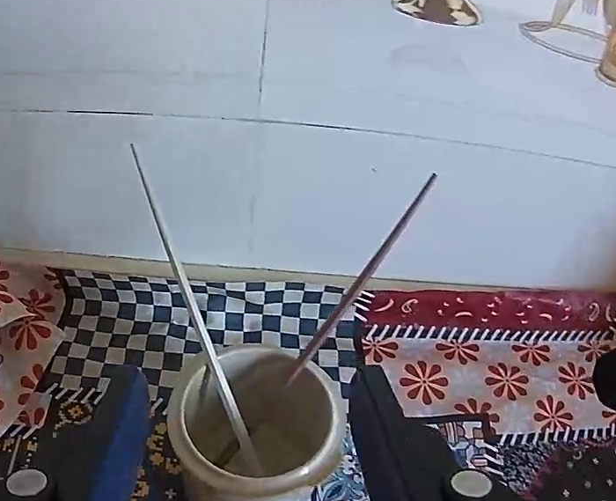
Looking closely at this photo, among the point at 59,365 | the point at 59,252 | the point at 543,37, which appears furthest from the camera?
the point at 59,252

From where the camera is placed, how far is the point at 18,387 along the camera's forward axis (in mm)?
329

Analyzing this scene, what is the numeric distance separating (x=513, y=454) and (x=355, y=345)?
15.4cm

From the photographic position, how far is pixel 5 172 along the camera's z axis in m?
0.349

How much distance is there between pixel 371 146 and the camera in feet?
1.143

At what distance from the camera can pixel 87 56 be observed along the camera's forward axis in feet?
0.972

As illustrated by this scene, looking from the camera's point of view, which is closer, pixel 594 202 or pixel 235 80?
pixel 235 80

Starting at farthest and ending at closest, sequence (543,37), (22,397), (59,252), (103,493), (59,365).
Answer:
(59,252), (59,365), (22,397), (543,37), (103,493)

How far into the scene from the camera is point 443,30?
29.5 centimetres

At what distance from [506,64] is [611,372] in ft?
0.739

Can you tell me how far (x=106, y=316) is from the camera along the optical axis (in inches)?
16.27

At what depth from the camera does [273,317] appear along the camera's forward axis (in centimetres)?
42.9

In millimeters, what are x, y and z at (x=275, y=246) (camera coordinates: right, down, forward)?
(-25, -3, 405)

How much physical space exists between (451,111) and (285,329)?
0.691 feet

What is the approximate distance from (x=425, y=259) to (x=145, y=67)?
25.0 centimetres

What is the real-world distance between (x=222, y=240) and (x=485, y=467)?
25.9 centimetres

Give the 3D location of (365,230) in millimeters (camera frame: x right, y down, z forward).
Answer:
(42, -15, 396)

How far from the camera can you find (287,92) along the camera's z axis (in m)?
0.321

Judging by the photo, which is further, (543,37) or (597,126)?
(597,126)

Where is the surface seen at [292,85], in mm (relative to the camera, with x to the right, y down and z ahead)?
(-8, -100, 318)

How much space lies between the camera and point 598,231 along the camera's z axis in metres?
0.401

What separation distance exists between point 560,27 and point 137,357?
1.227ft

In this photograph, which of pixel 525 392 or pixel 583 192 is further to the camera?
pixel 525 392
